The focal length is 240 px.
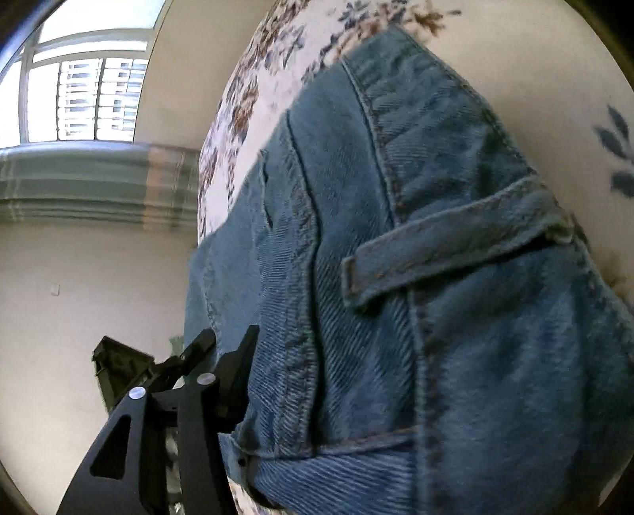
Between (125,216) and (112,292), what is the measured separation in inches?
20.85

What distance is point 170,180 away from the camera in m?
1.233

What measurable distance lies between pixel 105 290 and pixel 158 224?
0.640m

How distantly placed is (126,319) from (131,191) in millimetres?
822

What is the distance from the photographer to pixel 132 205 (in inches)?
49.46

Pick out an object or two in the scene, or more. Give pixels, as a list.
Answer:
- jeans [435, 277]
- bed [254, 79]
- window [78, 96]

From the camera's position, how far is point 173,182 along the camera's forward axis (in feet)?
4.142

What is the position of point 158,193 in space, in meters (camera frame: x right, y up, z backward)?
(-0.999, 0.477, -1.282)

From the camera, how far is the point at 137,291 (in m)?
1.352

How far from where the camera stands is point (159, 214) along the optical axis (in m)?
1.452

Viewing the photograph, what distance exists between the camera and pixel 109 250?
1.288 meters

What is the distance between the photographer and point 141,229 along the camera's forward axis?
1514 mm

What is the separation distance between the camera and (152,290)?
142.8 cm

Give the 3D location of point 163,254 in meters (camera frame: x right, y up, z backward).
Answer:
(-1.128, 0.100, -1.579)

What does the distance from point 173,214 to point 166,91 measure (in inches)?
36.46
